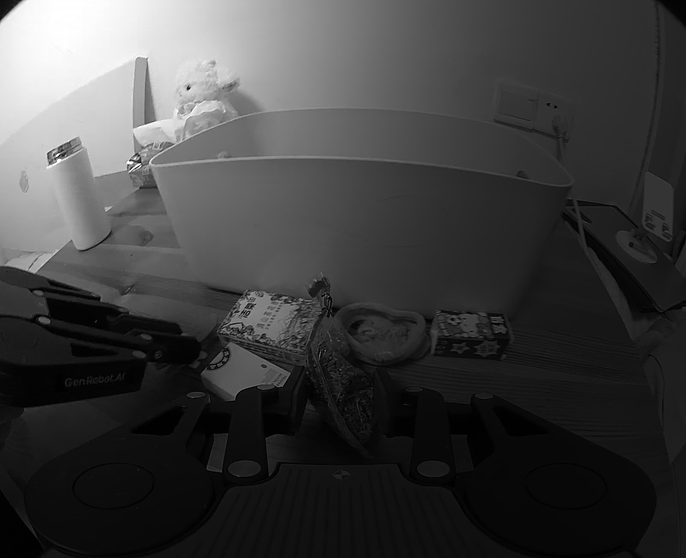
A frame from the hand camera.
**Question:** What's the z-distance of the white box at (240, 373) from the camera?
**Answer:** About 7.1 inches.

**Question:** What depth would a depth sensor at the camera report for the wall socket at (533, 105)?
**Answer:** About 17.6 inches.

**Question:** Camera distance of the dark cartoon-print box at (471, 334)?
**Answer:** 7.4 inches or so.

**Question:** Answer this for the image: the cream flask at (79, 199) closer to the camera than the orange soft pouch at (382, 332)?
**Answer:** no

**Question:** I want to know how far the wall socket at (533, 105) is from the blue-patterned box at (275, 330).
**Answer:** About 24.6 inches, straight-line.

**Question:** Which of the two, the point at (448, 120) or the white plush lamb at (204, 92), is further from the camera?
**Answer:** The white plush lamb at (204, 92), I'd say.

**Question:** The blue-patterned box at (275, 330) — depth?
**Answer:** Roughly 7.7 inches.

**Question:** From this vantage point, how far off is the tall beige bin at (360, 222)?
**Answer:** It's roughly 6.7 inches from the lens.

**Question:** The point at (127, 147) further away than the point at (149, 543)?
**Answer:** yes

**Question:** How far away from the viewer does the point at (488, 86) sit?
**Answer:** Estimated at 18.0 inches.

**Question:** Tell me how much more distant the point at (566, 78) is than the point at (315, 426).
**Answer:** 8.6 inches more distance.

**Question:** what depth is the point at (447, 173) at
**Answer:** The camera is 5.5 inches from the point at (447, 173).

